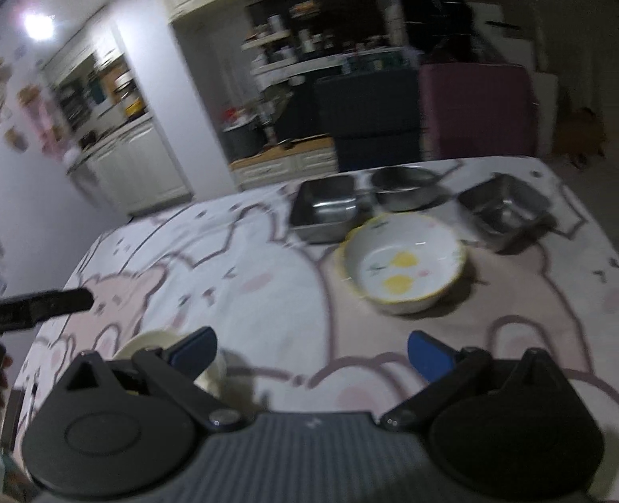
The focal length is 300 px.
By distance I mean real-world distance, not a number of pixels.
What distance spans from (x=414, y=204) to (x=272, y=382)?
0.345m

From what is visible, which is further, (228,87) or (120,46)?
(228,87)

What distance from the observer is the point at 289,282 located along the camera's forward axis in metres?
0.430

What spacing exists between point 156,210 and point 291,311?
275.8 centimetres

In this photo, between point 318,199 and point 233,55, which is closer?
point 318,199

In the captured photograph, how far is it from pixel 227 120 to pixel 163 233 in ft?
5.909

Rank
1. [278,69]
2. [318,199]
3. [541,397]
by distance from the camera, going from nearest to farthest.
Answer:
[541,397] < [318,199] < [278,69]

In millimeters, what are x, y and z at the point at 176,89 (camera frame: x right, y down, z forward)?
(-980, -1205, 1796)

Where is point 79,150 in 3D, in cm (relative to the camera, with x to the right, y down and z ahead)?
(-99.0, -44.8, 93.8)

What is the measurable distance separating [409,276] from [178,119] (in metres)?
2.225

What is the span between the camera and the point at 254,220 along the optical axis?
57.2 centimetres

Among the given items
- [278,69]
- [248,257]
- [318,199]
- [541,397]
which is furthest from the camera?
[278,69]

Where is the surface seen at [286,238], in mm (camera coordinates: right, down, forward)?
(-39, -23, 506)

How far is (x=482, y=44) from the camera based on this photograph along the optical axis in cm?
135.7

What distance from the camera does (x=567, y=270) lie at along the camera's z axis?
11.62 inches

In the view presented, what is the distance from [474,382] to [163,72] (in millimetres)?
2394

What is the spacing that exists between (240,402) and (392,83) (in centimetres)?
110.8

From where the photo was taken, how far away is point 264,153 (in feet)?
7.270

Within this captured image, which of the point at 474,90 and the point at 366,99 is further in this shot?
the point at 474,90

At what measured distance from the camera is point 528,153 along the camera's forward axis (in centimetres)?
168.1

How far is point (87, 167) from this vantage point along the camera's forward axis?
1.032 meters

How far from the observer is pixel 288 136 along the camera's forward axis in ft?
7.071

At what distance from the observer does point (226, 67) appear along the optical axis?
6.881 ft
